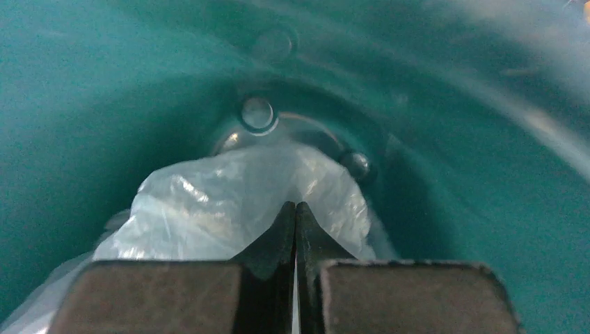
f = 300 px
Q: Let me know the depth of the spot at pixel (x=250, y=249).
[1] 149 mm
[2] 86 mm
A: [2]
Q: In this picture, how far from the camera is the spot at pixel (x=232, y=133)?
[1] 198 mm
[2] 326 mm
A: [1]
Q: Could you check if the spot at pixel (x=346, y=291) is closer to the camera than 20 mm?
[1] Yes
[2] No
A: [2]
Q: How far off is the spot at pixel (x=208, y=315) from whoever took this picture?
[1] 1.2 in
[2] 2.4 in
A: [1]
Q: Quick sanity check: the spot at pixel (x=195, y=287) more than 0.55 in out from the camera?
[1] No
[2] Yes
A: [2]
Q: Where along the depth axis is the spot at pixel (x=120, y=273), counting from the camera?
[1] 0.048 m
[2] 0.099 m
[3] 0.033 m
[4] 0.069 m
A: [3]
